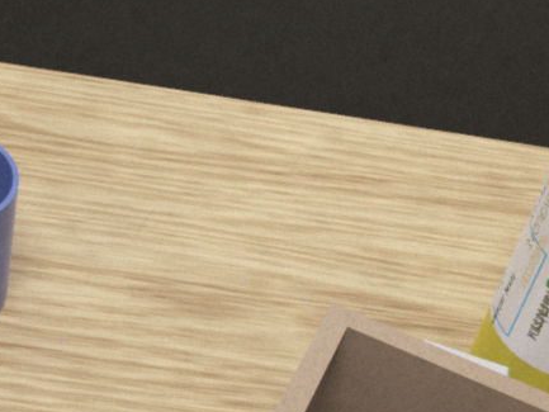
1. pixel column 496, row 349 or pixel column 197, row 13 nearer to camera
Options: pixel column 496, row 349 | pixel column 197, row 13
pixel column 496, row 349
2. Work out how far pixel column 382, row 250 is from the camera's viewpoint.
Options: 50cm | 32cm | 77cm
77cm
3. Which would the camera see as farther away: pixel column 254, row 391 or pixel column 486, row 266?
Options: pixel column 486, row 266 | pixel column 254, row 391
pixel column 486, row 266
4. Pixel column 515, row 292 is how far from pixel column 486, row 266?
Options: 4cm | 12cm | 20cm | 7cm
12cm
5. Can you tell how far pixel column 515, row 292 is from the camera?
Options: 32cm | 65cm
65cm
6. Tell me how far into the scene pixel column 231, row 387 sits, measured from the camera.
Options: 31cm | 15cm | 65cm | 137cm
65cm
